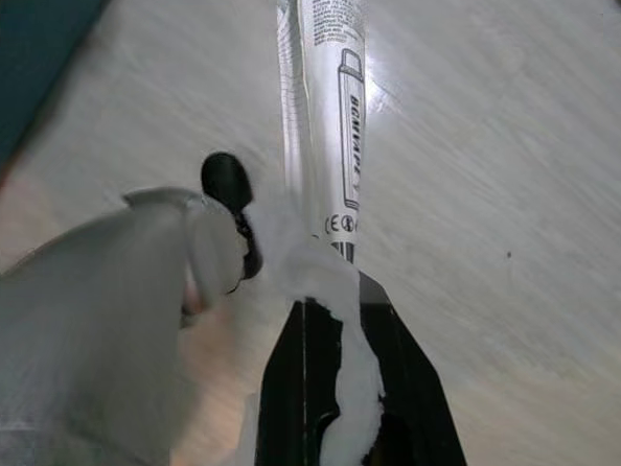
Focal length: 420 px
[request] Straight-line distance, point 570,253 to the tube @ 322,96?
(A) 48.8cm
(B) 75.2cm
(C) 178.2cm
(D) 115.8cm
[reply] B
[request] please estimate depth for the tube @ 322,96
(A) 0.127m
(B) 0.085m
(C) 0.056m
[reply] A
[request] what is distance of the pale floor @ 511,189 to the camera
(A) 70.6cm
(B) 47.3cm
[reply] A
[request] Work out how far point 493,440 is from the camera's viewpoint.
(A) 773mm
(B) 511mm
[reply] A
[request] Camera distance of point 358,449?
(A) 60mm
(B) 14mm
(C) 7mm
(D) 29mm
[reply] A
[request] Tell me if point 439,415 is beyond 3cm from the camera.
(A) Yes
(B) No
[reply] A
